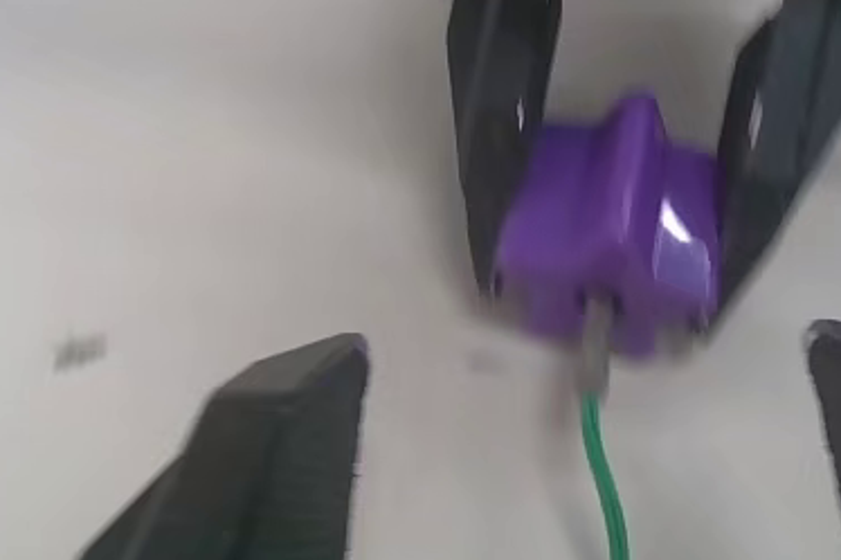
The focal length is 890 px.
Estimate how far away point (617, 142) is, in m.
0.131
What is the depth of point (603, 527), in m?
0.129
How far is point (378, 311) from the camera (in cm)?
14.1
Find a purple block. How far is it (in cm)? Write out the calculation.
Position in the image: (612, 217)
Edge pixels: (504, 224), (716, 224)
Apparent span = 716 - 504 = 212 px
Real span ~ 3.1 cm
Depth = focal length * real span / apparent span = 890 * 3.1 / 212 = 13.0 cm
